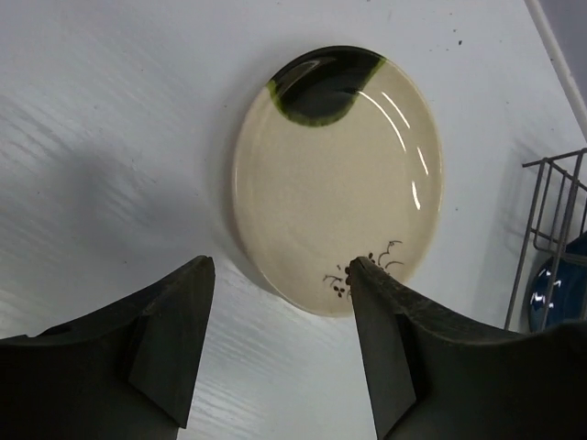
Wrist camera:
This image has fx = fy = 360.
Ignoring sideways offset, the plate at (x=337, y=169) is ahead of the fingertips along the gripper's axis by 7.5 centimeters.
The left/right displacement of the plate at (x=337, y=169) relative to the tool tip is 3.0 centimeters to the right.
